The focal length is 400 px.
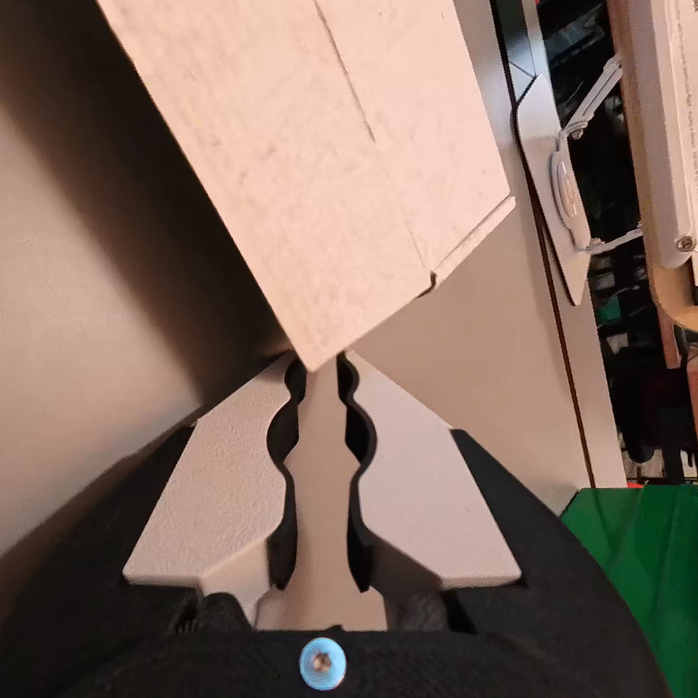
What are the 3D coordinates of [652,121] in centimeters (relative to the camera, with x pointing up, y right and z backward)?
(16.8, 22.7, -33.8)

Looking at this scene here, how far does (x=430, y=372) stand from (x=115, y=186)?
172 millimetres

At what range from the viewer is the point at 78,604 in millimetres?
53

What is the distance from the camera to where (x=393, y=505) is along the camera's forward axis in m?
0.073

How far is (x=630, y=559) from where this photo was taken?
0.265 meters

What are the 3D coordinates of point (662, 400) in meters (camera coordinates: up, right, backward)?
(-0.210, 1.165, -1.562)

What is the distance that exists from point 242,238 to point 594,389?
53.9 centimetres

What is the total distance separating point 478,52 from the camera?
0.358 metres

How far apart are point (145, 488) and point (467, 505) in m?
0.063

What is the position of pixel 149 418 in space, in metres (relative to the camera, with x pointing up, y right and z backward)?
(-0.021, -0.058, -0.109)

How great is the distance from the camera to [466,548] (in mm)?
66

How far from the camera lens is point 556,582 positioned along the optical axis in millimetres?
62

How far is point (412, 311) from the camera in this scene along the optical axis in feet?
0.737

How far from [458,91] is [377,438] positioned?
0.479 feet

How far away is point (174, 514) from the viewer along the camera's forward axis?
6.8 centimetres

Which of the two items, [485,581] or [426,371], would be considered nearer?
[485,581]

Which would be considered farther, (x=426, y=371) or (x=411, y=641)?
(x=426, y=371)

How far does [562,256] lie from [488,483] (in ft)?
1.460

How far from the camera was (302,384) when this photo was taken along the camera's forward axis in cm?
12.4

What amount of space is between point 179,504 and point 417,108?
138 millimetres
